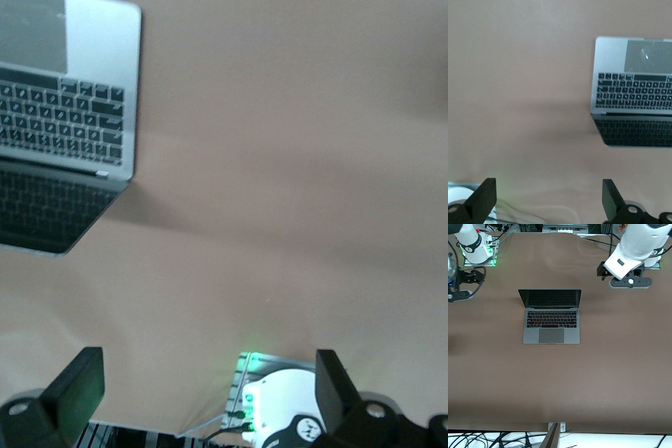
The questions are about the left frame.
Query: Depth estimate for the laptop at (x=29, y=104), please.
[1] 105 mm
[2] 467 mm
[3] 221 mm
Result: 2
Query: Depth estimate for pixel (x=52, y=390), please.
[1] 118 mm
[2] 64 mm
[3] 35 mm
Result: 1
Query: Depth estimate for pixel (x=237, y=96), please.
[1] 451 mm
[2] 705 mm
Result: 1
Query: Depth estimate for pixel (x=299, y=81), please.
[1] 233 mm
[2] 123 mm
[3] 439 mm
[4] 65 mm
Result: 3
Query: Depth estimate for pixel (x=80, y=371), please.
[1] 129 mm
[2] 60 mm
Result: 1
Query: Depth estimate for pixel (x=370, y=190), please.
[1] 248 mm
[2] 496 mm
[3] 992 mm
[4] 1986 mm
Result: 2
